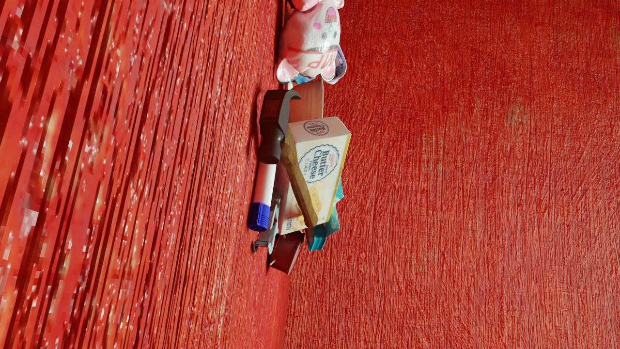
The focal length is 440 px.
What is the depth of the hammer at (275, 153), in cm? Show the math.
Edges: (292, 89), (307, 225)
True size across the line of sight ≈ 19.7 cm
Size in pixels = sqrt((307 - 292)^2 + (225 - 89)^2) = 137 px
Distance = focal length * true size / size in pixels = 440 * 19.7 / 137 = 63.3 cm
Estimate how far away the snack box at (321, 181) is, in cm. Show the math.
Edges: (322, 117), (292, 232)
True size across the line of sight ≈ 20.5 cm
Size in pixels = sqrt((322 - 292)^2 + (232 - 117)^2) = 119 px
Distance = focal length * true size / size in pixels = 440 * 20.5 / 119 = 75.8 cm
